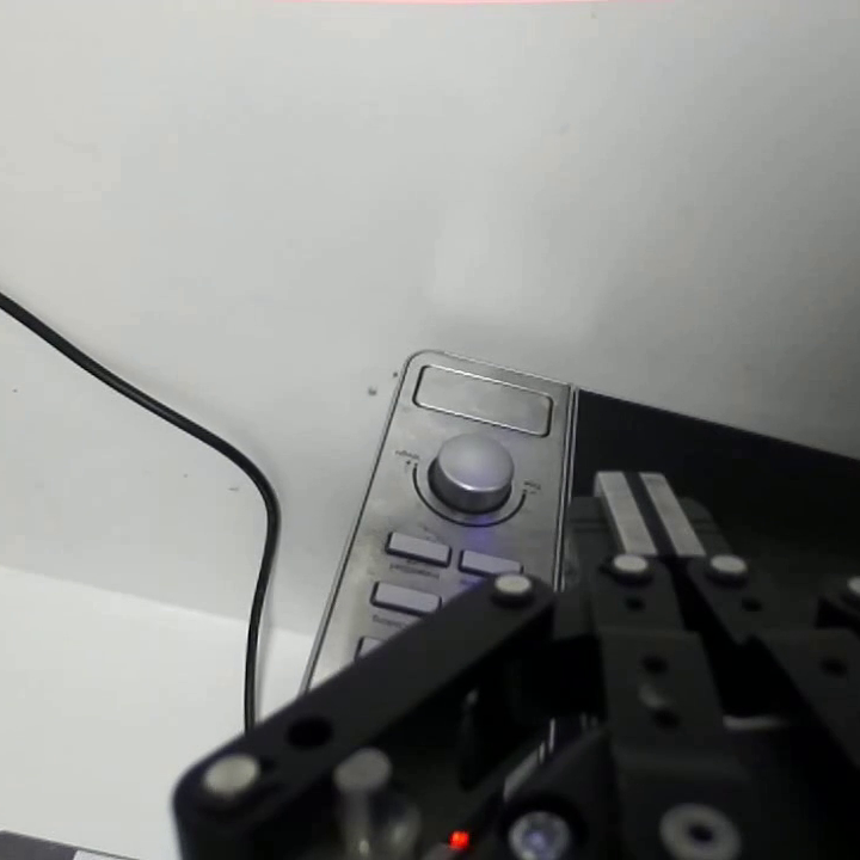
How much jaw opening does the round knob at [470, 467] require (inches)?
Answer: 1.3
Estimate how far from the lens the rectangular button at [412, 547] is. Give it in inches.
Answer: 11.6
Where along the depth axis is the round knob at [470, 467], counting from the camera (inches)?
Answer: 12.3
